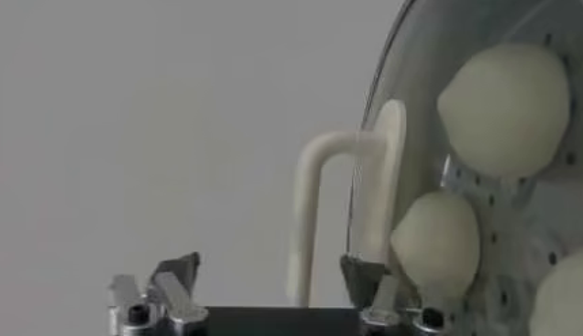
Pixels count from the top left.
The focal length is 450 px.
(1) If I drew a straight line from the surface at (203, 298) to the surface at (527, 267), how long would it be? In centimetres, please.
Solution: approx. 43.3cm
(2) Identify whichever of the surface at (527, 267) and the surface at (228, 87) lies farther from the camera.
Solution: the surface at (228, 87)
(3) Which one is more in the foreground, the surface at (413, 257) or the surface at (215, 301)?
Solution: the surface at (413, 257)
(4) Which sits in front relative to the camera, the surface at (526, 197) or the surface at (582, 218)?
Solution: the surface at (582, 218)
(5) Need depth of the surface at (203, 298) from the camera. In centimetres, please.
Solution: approx. 59.2cm
